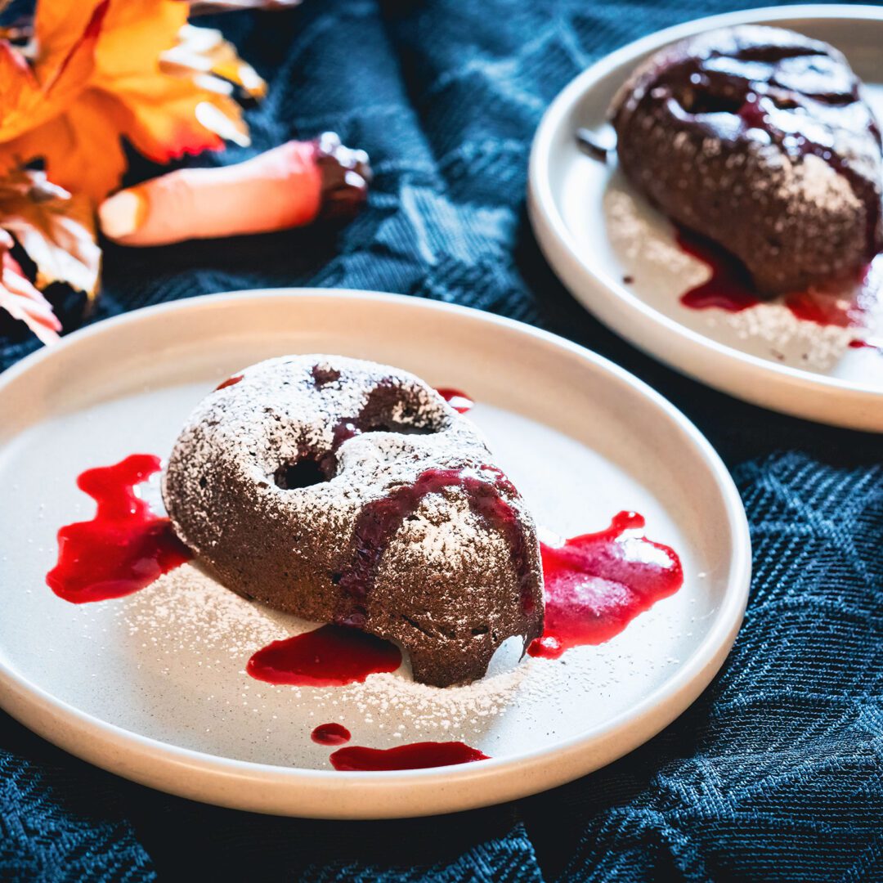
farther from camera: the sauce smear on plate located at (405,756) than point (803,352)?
no
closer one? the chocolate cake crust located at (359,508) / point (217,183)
the chocolate cake crust located at (359,508)
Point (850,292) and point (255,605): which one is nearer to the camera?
point (255,605)
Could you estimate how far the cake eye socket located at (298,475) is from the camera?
428 mm
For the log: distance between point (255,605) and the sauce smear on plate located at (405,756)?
59 mm
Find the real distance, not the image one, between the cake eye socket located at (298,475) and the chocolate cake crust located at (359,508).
32 mm
